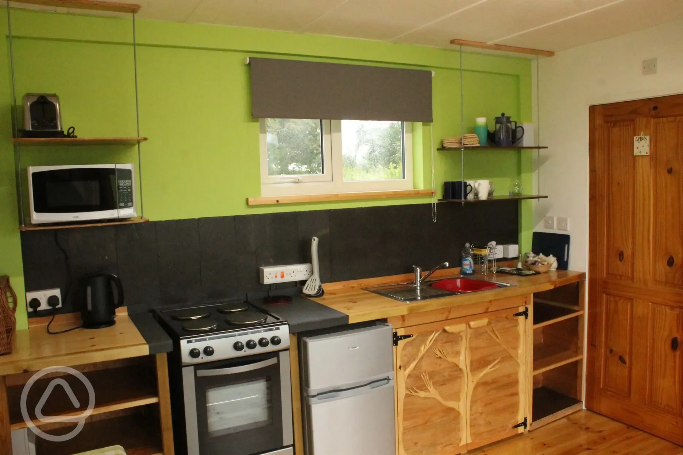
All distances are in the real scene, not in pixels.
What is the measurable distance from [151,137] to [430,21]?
1.62 metres

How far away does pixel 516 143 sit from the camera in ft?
13.0

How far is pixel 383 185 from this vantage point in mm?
3713

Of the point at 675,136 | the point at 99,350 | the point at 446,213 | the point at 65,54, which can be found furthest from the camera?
the point at 446,213

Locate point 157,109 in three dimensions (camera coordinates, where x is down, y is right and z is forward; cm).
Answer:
(-61, -96, 295)

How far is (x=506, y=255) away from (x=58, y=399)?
9.90 feet

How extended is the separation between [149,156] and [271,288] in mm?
988

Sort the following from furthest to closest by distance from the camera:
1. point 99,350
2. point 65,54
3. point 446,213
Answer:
point 446,213 → point 65,54 → point 99,350

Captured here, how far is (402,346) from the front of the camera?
2984 mm

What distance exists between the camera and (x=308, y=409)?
2723mm

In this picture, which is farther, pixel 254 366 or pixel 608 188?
pixel 608 188

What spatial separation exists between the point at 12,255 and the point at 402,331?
194 centimetres

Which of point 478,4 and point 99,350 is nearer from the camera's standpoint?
point 99,350

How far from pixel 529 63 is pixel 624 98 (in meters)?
0.84

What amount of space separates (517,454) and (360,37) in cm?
263

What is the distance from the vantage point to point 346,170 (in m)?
3.59

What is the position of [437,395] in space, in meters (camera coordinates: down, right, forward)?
(0.92, 0.53, 3.12)

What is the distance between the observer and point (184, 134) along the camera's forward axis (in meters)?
3.02

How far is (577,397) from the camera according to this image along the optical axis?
392 cm

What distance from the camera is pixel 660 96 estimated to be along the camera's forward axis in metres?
3.33

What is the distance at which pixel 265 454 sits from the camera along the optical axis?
104 inches

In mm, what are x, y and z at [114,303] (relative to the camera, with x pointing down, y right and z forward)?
(363, -1092, 2713)
